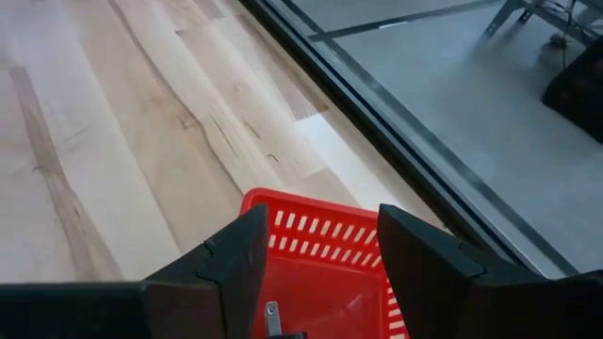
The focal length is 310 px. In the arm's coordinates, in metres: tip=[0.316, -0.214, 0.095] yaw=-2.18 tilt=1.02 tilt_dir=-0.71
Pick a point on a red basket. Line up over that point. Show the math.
Red basket: pixel (327, 286)
Spot straight below the gripper: (290, 297)
Offset right in the picture: about 0.024 m
Offset up in the picture: about 0.008 m
Picture right, in the arm's axes = (cos(yaw), sin(yaw)) = (cos(-2.18), sin(-2.18)) = (-0.572, -0.820)
Picture up, in the arm's axes = (-sin(yaw), cos(yaw)) = (0.820, -0.572)
Move = offset right * picture right + offset up * picture up = 0.024 * (-0.572, -0.820) + 0.008 * (0.820, -0.572) = (-0.007, -0.024) m
Target = tip + move = (0.316, -0.214) + (-0.007, -0.024) = (0.309, -0.238) m
Distance to move = sqrt((-0.007)^2 + (-0.024)^2) = 0.025 m
Lined up before moving (within 0.02 m)? 0.025 >= 0.02, so no
